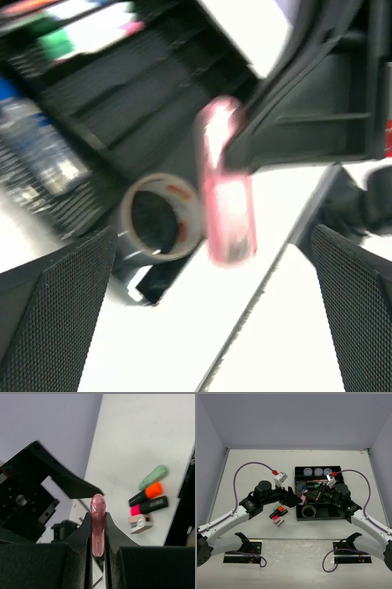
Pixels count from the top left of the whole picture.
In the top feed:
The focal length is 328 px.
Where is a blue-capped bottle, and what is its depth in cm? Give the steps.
Position in the image: (30, 133)
Edge pixels: (3, 138), (40, 109)
Apparent size = sqrt((40 - 3)^2 + (138 - 109)^2) = 47 px
Actual size: about 3.9 cm
Distance = focal length * actual size / apparent size = 328 * 3.9 / 47 = 27.2 cm
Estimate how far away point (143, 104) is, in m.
0.380
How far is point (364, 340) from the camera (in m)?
0.092
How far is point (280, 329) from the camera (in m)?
0.408
